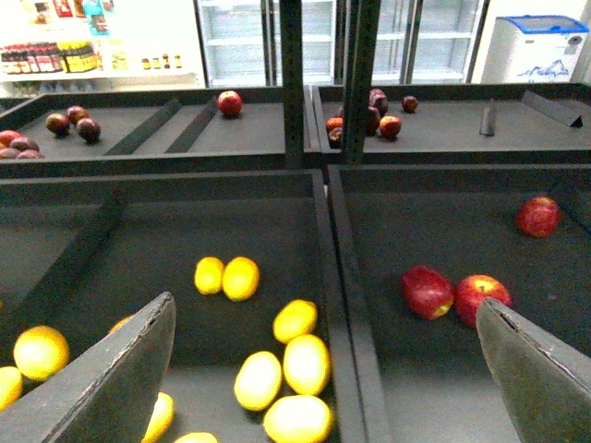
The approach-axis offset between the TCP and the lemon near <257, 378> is 9.5 inches.
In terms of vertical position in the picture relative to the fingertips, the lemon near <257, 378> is further down.
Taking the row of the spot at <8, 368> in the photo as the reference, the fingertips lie above it.
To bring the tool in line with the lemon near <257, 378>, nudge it left.
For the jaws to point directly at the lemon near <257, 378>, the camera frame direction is down.
